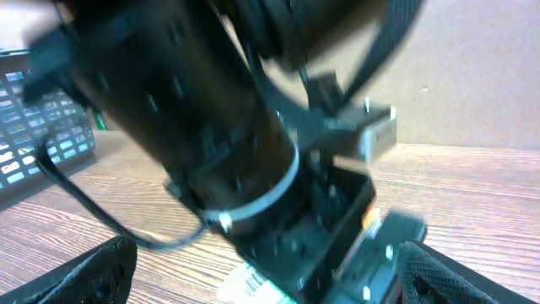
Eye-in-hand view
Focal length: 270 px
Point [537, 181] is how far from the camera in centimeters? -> approximately 40.8 cm
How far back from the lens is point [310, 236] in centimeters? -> approximately 13.1 cm
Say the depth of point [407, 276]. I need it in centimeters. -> approximately 8.8 cm
